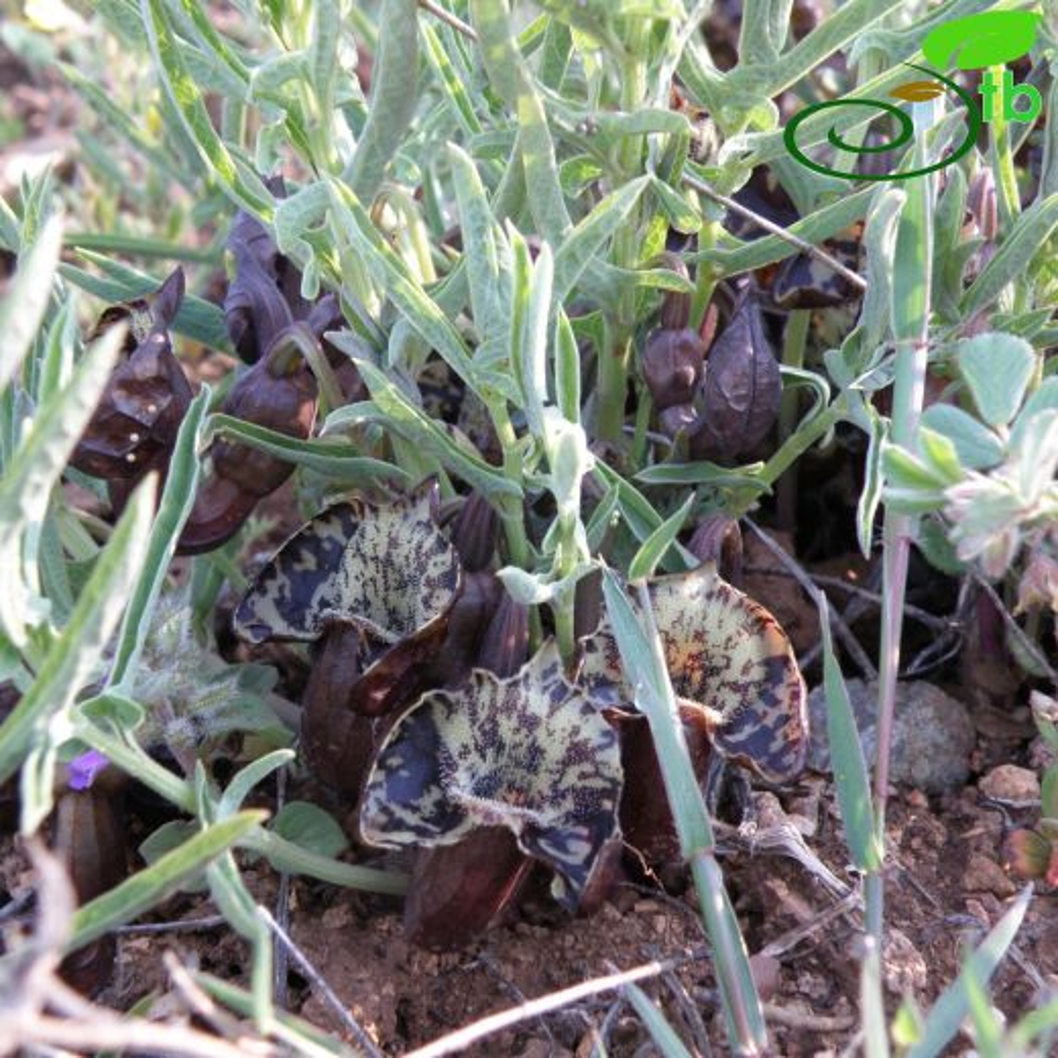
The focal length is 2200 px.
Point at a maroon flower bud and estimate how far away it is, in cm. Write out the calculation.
Location: (92, 863)
Edge pixels: (88, 993), (100, 774)
Size in pixels = sqrt((100 - 88)**2 + (993 - 774)**2) = 219 px
Actual size ~ 2.4 cm
Distance = focal length * actual size / size in pixels = 2200 * 2.4 / 219 = 24.1 cm
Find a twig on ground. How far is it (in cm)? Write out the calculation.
Location: (778, 232)
Edge pixels: (684, 175), (865, 283)
Size in pixels = sqrt((865 - 684)**2 + (283 - 175)**2) = 211 px
Actual size ~ 2.5 cm
Distance = focal length * actual size / size in pixels = 2200 * 2.5 / 211 = 26.1 cm
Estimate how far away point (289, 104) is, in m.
0.25
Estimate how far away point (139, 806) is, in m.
0.27
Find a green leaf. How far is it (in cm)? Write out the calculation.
Location: (159, 542)
Edge pixels: (114, 688), (208, 387)
Size in pixels = sqrt((208 - 114)**2 + (688 - 387)**2) = 315 px
Actual size ~ 3.4 cm
Distance = focal length * actual size / size in pixels = 2200 * 3.4 / 315 = 23.7 cm
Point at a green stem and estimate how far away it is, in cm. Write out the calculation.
Location: (625, 245)
Edge pixels: (609, 440), (637, 21)
Size in pixels = sqrt((637 - 609)**2 + (440 - 21)**2) = 420 px
Actual size ~ 5.1 cm
Distance = focal length * actual size / size in pixels = 2200 * 5.1 / 420 = 26.7 cm
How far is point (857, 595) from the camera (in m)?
0.30
